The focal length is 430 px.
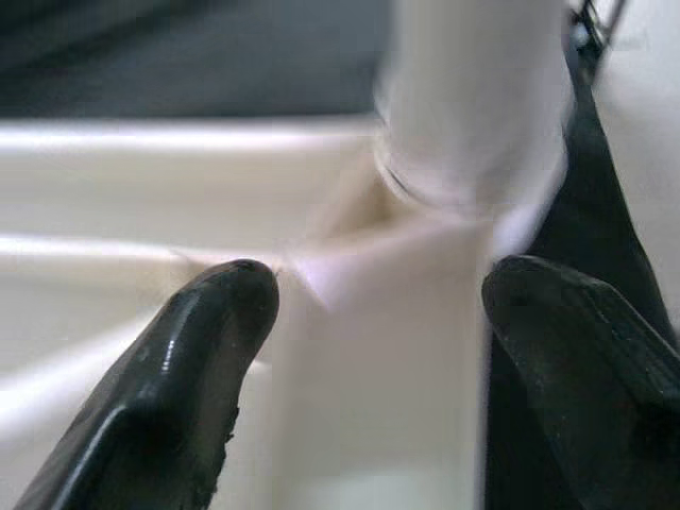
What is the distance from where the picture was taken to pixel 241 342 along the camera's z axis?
0.080 m

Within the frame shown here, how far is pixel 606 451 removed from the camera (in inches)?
2.60

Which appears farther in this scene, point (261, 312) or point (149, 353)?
point (261, 312)

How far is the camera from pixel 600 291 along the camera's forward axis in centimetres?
7.3

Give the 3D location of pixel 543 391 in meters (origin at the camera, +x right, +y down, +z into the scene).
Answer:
(0.037, 0.025, 0.081)

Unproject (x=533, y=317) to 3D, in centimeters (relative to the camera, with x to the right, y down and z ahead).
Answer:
(3.6, 1.1, 8.1)

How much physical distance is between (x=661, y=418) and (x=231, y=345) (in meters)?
0.063

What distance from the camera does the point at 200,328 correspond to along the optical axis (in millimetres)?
66

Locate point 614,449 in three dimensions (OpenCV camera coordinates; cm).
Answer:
(4.0, 2.9, 6.4)

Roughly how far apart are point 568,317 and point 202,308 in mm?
60

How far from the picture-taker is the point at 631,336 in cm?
6.3

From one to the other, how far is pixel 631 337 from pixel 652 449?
15 mm

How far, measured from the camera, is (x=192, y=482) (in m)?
0.063

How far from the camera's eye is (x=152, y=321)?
0.076m

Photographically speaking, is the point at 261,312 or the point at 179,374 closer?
the point at 179,374

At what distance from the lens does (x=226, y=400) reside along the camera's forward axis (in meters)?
0.074

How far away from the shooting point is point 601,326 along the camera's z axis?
0.065 m

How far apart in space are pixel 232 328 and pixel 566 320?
2.20 inches

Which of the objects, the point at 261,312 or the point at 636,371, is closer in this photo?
the point at 636,371
